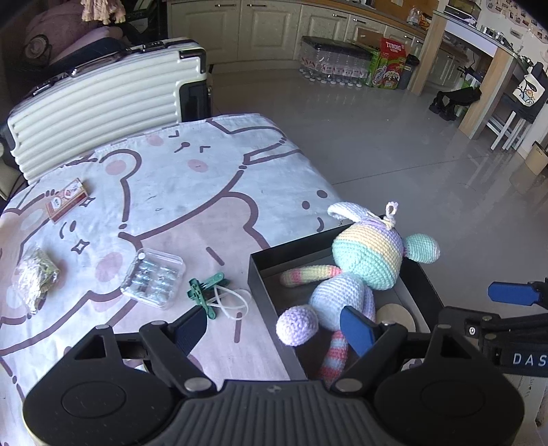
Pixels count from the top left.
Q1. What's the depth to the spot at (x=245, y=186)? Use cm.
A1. Looking through the camera, the spot at (x=245, y=186) is about 41.3 cm away.

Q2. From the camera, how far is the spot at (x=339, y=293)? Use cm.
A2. The spot at (x=339, y=293) sits 25.8 cm from the camera.

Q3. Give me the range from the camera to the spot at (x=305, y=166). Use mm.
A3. The spot at (x=305, y=166) has a depth from the camera of 464 mm.

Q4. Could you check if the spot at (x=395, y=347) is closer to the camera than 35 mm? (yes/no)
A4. No.

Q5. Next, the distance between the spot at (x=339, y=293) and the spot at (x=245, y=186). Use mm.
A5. The Euclidean distance from the spot at (x=339, y=293) to the spot at (x=245, y=186) measures 245 mm.

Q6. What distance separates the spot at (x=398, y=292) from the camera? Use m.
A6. Seen from the camera, the spot at (x=398, y=292) lies at a depth of 0.319 m.

